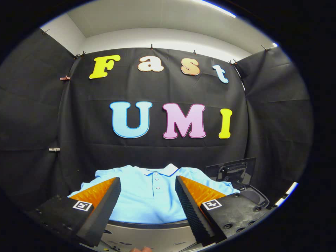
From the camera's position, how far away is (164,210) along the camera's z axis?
0.534 feet

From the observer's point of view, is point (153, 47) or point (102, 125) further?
point (153, 47)

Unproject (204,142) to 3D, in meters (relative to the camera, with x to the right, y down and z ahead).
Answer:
(0.308, 0.148, 0.925)

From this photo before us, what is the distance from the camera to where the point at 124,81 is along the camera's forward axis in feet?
2.713

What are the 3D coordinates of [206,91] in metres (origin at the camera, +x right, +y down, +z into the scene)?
(0.367, -0.365, 0.977)

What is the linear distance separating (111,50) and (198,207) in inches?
52.48

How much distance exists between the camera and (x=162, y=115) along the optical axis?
0.879m

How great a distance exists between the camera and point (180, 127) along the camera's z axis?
2.942ft

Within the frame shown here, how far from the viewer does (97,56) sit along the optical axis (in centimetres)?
77.1

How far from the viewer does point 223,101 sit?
3.294 ft

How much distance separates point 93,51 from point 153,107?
100.3cm

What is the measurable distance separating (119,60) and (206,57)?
946 mm

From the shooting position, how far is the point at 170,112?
89.2 centimetres

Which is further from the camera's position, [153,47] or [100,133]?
[153,47]

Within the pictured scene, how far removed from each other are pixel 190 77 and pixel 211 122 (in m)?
0.495

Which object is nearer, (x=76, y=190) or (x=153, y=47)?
(x=76, y=190)

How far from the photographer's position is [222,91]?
1.015 metres

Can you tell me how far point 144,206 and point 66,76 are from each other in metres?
1.211

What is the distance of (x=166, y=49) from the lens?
0.943 metres

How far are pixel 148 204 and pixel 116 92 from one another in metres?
0.880

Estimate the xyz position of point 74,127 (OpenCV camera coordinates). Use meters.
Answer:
(-0.752, 0.009, 0.706)
